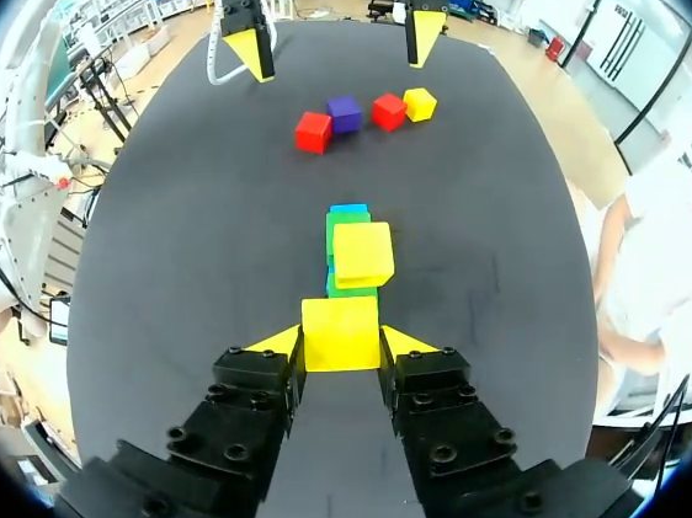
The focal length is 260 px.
If the gripper traveled in a straight line from the camera to each object, which trip would be shorter, the yellow cube seen at (361, 244) or the red cube seen at (388, 111)? The yellow cube
In a depth visualization where nearer surfaces are drawn brighter, which would appear darker, the yellow cube seen at (361, 244) or the red cube seen at (388, 111)? The red cube
Suppose the gripper picks items starting from the bottom of the frame and working up. Which of the yellow cube seen at (361, 244) or the red cube seen at (388, 111) does it pick second? The red cube
